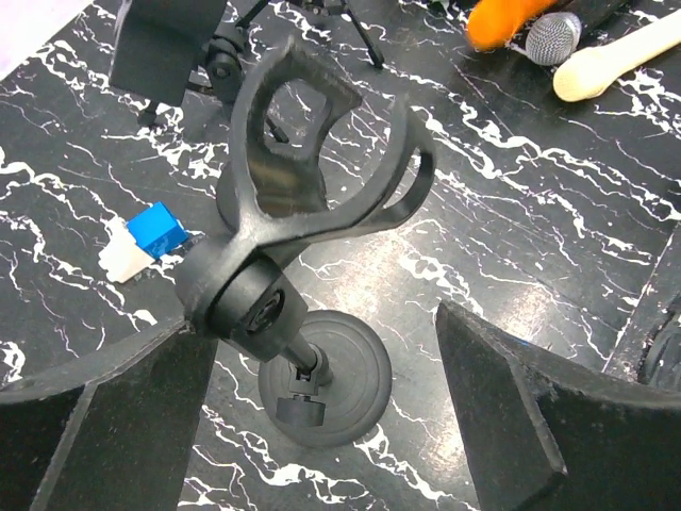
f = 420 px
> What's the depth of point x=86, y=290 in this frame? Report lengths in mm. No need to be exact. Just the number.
399
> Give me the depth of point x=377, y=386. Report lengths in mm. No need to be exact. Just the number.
361
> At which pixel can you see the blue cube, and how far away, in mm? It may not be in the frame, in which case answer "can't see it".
x=156, y=229, 382 millimeters
